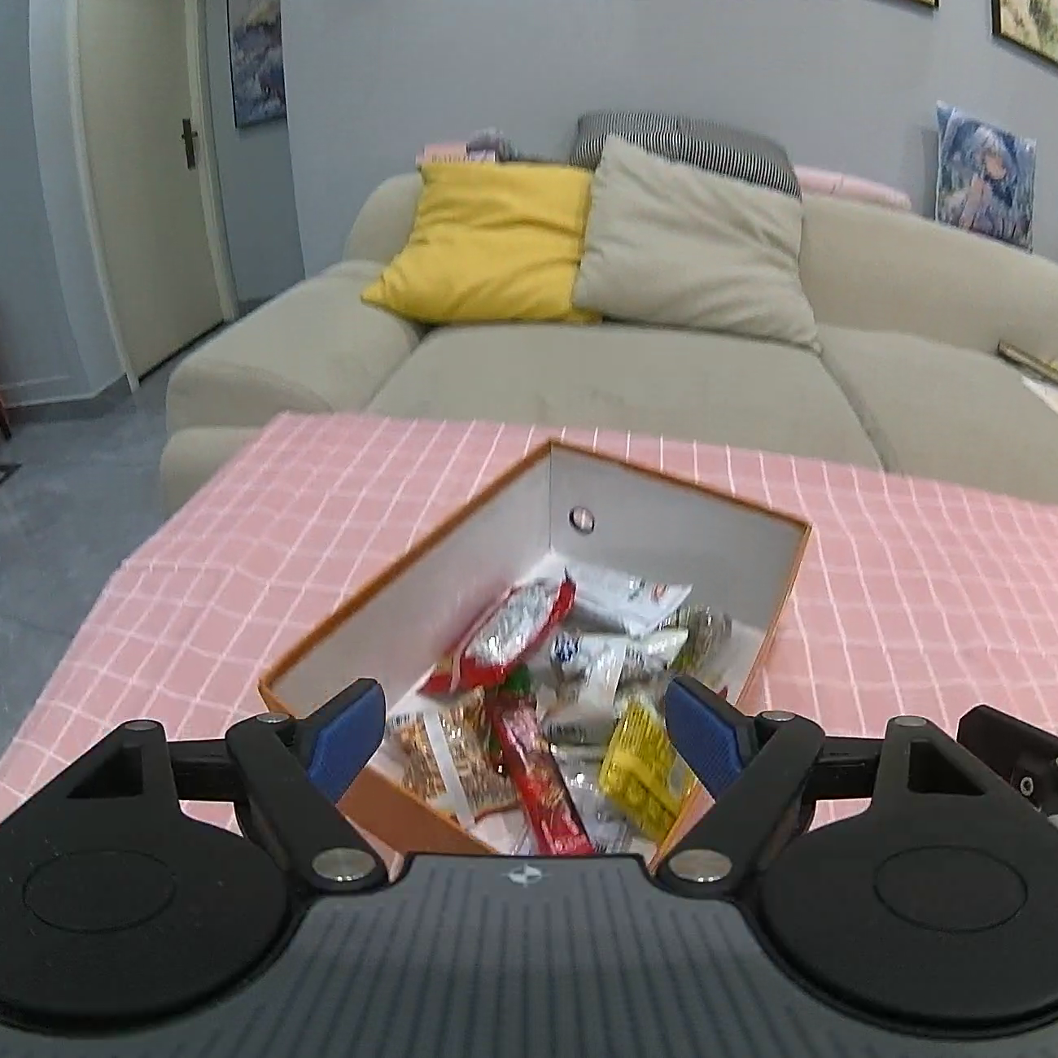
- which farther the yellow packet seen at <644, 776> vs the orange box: orange box
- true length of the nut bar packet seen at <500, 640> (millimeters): 108
